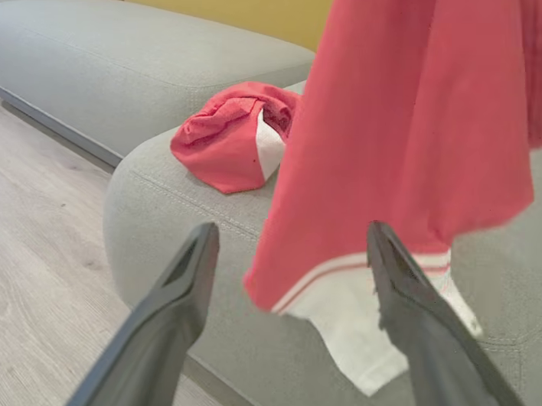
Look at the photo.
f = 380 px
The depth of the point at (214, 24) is 118.9 cm.
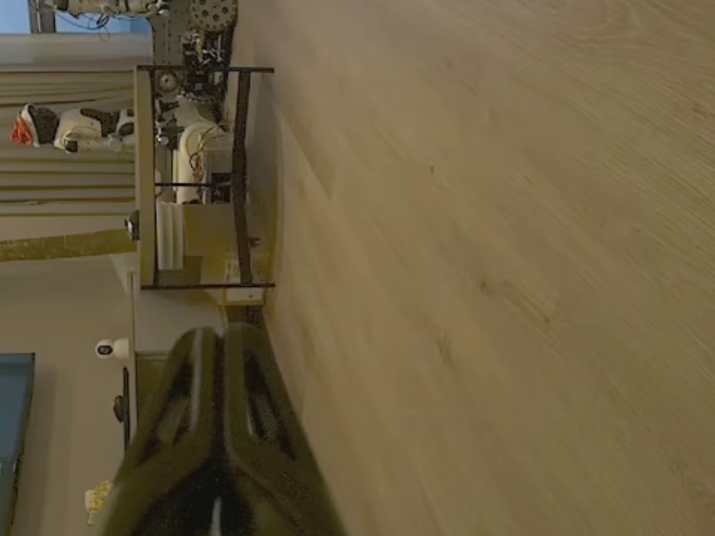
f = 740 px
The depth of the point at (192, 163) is 303.7 cm.
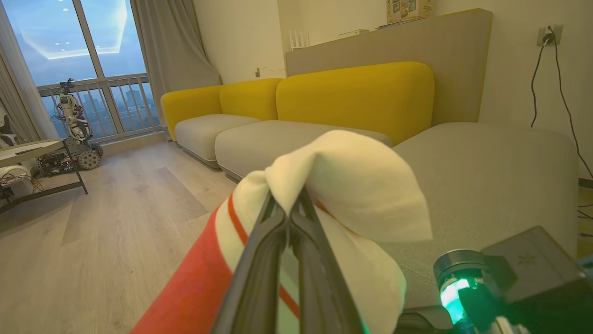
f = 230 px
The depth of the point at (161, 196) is 160.6 cm.
